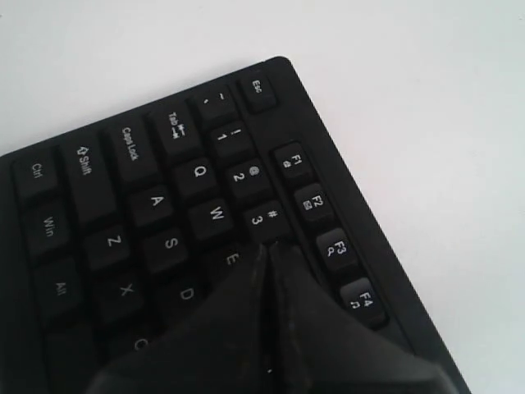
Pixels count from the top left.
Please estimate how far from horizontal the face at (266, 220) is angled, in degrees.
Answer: about 3 degrees
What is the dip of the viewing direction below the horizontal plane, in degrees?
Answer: about 70 degrees
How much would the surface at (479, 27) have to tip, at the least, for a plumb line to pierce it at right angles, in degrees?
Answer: about 0 degrees
